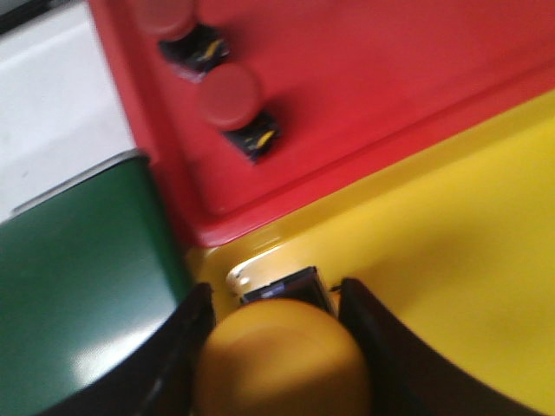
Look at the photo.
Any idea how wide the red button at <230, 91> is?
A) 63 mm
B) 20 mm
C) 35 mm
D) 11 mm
C)
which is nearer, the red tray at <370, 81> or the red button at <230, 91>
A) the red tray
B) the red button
B)
